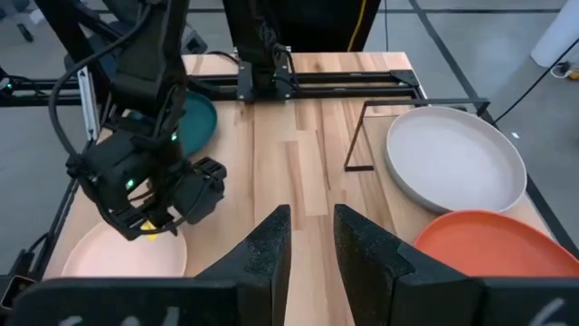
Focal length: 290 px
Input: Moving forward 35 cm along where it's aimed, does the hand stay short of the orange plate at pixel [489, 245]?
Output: no
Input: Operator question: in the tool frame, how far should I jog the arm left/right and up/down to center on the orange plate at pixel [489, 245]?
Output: right 22.1 cm, down 14.7 cm
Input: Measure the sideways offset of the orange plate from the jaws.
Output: right 22.1 cm
